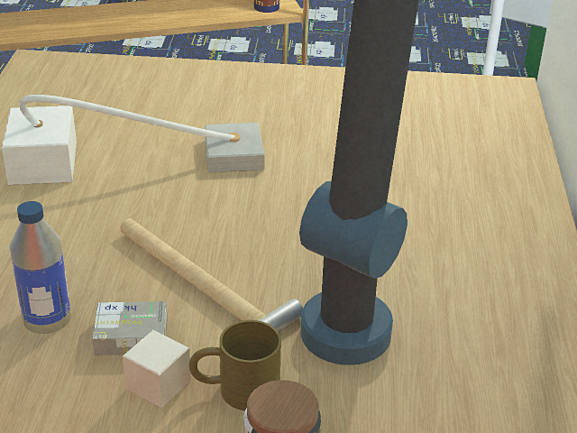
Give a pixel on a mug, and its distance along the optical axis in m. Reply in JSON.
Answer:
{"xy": [240, 371], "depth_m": 1.137}

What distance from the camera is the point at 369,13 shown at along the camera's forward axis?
1.022 metres

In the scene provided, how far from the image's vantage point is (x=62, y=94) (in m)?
1.792

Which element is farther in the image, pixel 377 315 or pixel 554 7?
pixel 554 7

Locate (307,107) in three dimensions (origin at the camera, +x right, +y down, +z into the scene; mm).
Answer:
(35, -194, 1772)

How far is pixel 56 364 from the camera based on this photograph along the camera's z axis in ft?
4.029

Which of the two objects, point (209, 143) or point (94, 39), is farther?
point (94, 39)

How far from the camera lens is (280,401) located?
41.10 inches

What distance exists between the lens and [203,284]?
4.363 ft

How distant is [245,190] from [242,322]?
406 mm

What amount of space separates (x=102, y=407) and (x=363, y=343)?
325 mm

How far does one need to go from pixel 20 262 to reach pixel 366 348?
17.23 inches

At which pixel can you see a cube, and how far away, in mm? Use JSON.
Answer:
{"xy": [157, 368], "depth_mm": 1147}

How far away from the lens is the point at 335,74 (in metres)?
1.880

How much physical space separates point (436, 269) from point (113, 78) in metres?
0.774

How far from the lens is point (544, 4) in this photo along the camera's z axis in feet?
8.341

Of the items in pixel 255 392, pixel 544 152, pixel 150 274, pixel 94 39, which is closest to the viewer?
pixel 255 392

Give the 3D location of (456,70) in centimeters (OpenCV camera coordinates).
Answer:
(64.9, -56.2, 382.2)

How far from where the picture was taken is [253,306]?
4.237 ft
